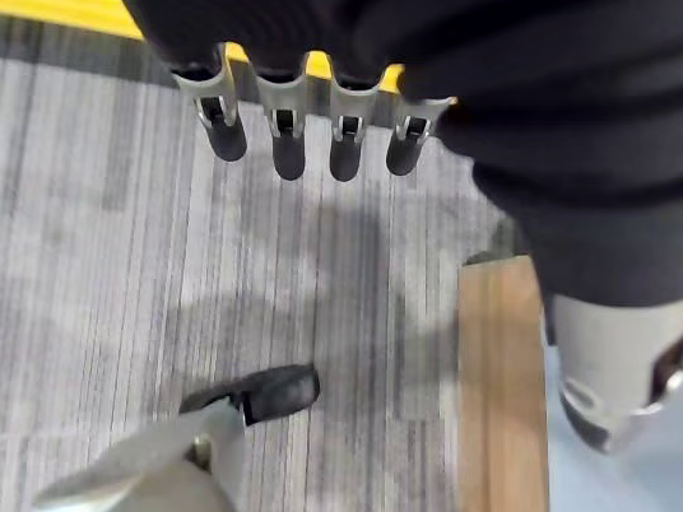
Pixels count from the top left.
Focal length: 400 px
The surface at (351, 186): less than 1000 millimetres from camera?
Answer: yes
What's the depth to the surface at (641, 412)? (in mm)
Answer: 163 millimetres
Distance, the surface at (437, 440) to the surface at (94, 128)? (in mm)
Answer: 684 millimetres
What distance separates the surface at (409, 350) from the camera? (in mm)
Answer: 624 millimetres
